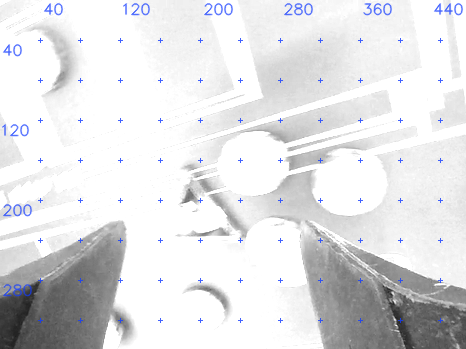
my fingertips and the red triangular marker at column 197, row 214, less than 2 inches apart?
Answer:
no
